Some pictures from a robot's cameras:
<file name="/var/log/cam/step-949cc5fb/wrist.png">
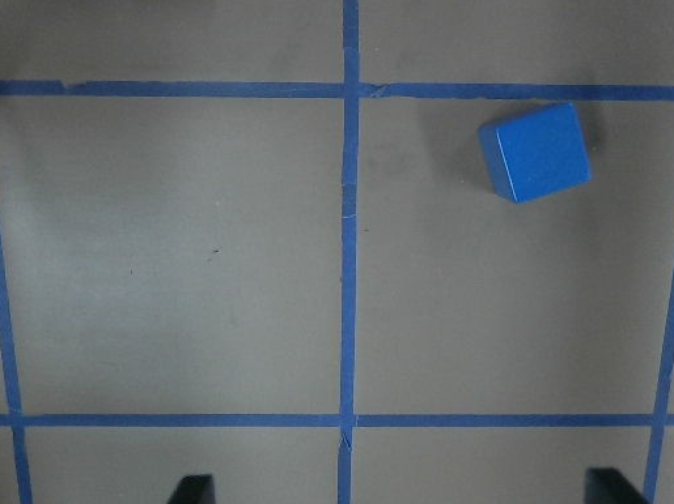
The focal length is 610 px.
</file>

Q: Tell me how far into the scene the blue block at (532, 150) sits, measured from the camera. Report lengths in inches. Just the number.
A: 14.4
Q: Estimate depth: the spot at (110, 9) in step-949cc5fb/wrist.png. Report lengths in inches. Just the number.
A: 15.7
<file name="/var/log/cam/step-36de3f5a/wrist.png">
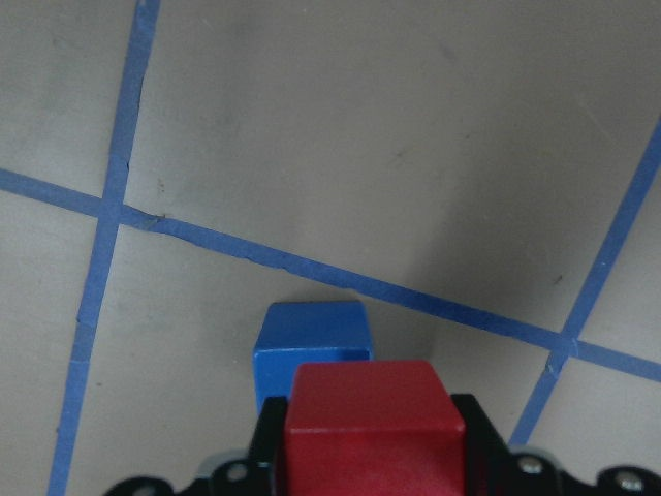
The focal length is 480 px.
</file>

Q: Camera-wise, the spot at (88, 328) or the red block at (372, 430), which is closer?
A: red block at (372, 430)
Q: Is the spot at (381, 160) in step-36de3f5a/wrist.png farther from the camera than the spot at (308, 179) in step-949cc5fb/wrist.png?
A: no
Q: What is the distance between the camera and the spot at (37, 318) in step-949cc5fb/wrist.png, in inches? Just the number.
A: 17.3
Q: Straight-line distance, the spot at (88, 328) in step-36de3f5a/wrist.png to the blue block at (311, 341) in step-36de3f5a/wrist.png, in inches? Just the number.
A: 4.9
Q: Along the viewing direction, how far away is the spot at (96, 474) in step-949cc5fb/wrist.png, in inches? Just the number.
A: 18.4
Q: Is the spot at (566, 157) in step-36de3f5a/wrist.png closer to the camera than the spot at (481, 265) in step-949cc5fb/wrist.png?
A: yes
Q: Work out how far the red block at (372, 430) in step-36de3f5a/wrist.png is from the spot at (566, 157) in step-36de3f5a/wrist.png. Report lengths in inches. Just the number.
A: 6.4
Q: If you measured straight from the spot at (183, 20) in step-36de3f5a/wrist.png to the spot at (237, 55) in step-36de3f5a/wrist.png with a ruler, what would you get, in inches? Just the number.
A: 1.0
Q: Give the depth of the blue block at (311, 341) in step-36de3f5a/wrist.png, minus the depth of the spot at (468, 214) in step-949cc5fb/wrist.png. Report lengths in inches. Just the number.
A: -8.8
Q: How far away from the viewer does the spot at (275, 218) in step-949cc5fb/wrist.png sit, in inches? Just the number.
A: 16.8
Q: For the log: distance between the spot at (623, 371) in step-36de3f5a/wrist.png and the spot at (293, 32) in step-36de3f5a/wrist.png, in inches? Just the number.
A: 9.4
